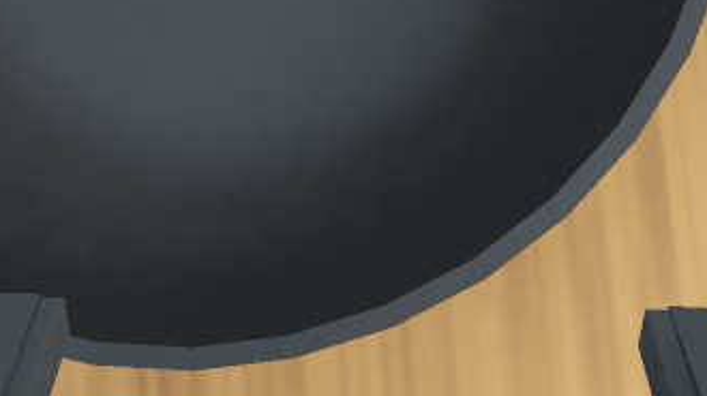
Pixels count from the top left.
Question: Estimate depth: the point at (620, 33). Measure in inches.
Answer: 6.5 inches from the camera.

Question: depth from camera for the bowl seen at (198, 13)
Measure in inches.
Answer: I'd estimate 7.9 inches.

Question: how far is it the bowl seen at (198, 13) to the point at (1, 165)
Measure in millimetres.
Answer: Roughly 42 millimetres in a straight line.

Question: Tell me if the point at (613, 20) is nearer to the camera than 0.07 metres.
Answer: no

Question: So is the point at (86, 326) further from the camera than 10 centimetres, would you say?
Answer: yes

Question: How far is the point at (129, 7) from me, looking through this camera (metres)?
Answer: 0.201 metres from the camera.

